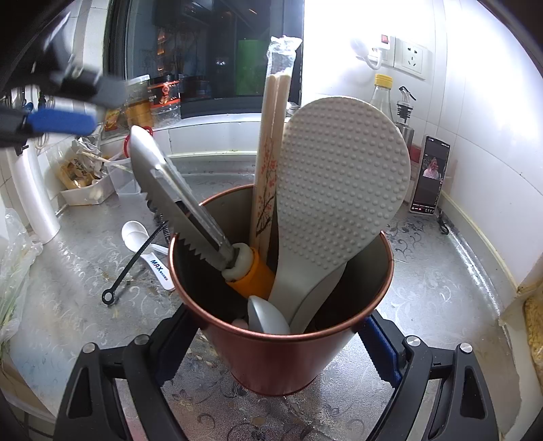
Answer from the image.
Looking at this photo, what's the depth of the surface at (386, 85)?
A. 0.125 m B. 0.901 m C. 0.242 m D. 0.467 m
C
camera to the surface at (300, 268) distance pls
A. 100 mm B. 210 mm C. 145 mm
A
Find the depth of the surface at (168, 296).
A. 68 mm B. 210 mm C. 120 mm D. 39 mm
B
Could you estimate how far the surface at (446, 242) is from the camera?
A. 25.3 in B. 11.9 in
B
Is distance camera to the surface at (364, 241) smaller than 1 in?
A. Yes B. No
B
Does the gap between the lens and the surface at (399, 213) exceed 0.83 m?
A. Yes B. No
B
